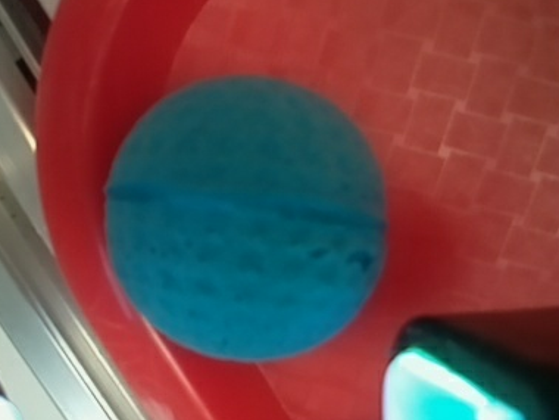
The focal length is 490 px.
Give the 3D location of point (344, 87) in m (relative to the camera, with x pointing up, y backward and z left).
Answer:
(0.022, -0.089, -0.012)

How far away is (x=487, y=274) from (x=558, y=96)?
3.4 centimetres

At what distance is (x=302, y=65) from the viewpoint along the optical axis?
8.8cm

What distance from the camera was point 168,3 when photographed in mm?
80

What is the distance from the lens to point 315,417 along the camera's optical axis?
0.101 metres

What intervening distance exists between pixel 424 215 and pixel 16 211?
0.252ft

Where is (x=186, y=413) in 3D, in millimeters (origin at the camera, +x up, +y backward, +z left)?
(-37, -85, 16)

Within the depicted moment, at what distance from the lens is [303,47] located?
0.088 m

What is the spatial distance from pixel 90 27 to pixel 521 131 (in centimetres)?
7.6

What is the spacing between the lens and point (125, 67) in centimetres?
7.8

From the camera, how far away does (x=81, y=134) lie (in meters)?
0.076

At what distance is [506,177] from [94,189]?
0.239 ft

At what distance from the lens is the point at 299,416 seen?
0.100 meters

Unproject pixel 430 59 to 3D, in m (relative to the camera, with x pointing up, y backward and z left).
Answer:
(0.026, -0.089, -0.026)

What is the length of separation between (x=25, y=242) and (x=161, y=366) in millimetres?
36

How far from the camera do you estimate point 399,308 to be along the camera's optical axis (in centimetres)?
9.6

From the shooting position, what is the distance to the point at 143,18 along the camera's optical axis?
7.7 centimetres

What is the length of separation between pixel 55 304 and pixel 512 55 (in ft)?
0.314
